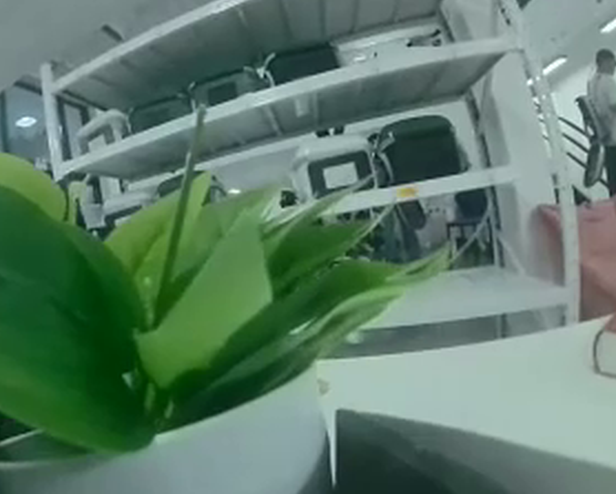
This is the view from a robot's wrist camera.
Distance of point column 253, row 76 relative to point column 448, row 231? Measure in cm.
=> 313cm
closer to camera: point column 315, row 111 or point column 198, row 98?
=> Point column 198, row 98
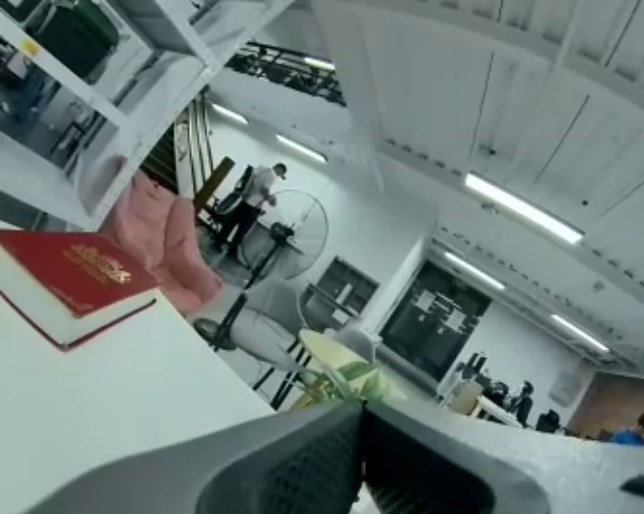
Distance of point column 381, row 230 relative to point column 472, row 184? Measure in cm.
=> 205cm
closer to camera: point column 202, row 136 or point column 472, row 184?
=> Point column 472, row 184
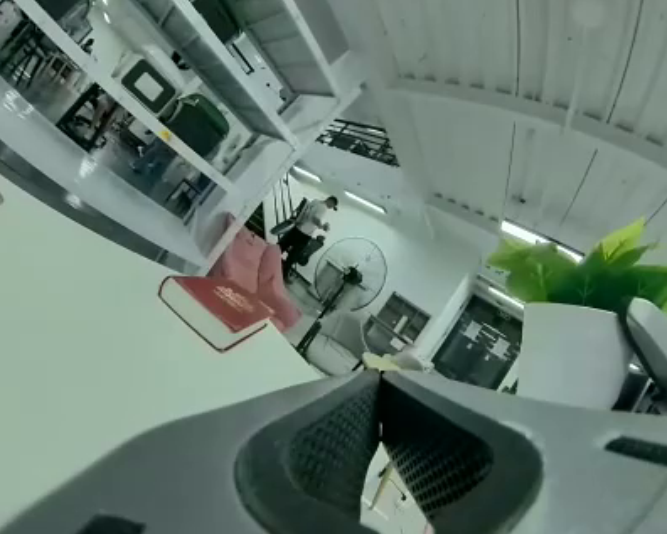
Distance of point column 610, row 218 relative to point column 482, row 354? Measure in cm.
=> 370cm
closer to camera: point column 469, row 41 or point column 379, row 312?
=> Point column 469, row 41
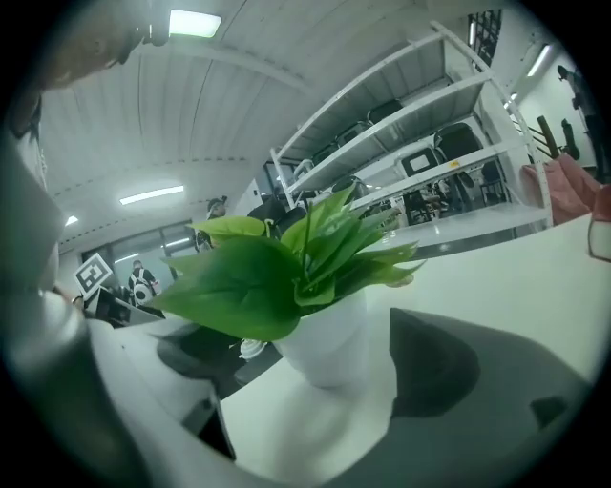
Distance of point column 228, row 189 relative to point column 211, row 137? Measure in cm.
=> 186cm
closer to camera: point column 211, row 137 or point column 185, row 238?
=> Point column 211, row 137
